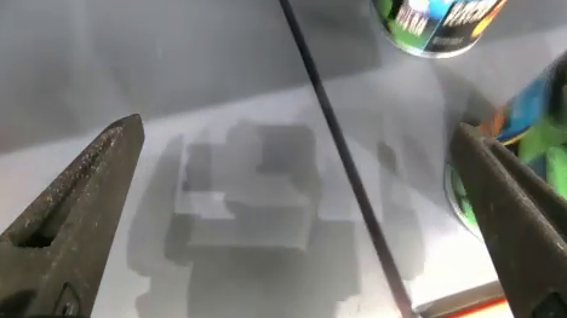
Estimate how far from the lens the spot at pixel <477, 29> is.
22.2 centimetres.
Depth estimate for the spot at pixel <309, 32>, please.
Maybe 23.3 centimetres.
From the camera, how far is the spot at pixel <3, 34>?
The depth is 21.4 centimetres.
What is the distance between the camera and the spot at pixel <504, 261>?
Looks like 9.9 centimetres.
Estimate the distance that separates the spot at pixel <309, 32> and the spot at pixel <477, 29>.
Just about 9.3 centimetres.
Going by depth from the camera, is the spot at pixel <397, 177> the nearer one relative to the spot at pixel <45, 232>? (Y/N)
N
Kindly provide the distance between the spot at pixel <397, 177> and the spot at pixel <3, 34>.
22.9 centimetres or so.
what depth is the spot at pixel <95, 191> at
Maybe 9.3 centimetres.
